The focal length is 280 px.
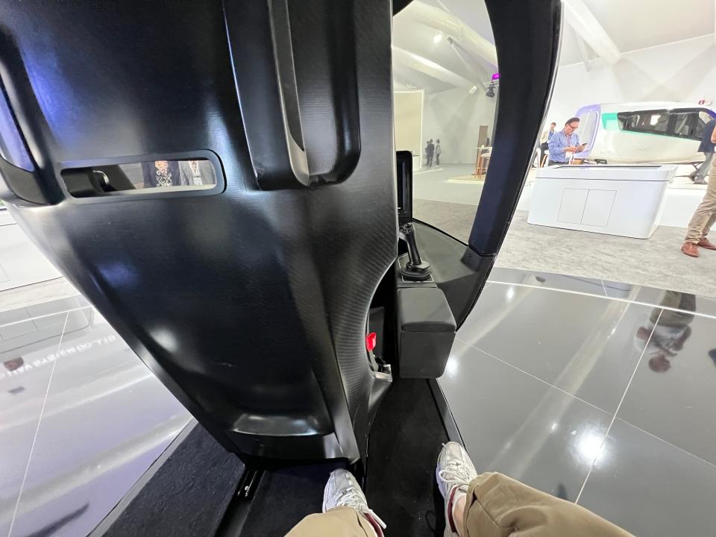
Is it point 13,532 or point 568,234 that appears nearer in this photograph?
point 13,532

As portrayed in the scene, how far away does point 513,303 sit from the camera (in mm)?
2020

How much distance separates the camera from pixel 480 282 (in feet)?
3.64

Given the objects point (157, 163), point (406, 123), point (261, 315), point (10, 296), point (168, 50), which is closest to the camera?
point (168, 50)

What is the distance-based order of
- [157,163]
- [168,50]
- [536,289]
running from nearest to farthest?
1. [168,50]
2. [157,163]
3. [536,289]

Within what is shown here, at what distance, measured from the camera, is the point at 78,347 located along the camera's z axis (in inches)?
69.7

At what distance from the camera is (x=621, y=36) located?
596 cm

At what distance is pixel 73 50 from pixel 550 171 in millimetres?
5336

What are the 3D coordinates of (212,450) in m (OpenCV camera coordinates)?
(-0.55, 0.69, 1.06)

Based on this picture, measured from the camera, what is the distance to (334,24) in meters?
0.28

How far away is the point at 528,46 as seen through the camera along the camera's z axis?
682 mm

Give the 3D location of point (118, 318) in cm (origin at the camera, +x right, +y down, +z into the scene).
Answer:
(-39, 8, 46)

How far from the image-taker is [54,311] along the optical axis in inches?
94.0

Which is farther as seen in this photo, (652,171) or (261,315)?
(652,171)

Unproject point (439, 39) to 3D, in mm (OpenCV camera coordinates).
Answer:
(381, -1065, 1304)

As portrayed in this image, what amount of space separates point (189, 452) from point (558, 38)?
5.62ft

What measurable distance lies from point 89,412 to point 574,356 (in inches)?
94.8

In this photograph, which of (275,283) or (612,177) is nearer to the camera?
(275,283)

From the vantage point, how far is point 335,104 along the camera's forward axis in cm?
31

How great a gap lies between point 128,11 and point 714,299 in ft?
11.0

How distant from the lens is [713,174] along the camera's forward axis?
8.95 ft

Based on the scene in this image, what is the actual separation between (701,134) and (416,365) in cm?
749

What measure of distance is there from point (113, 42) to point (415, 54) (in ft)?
3.73
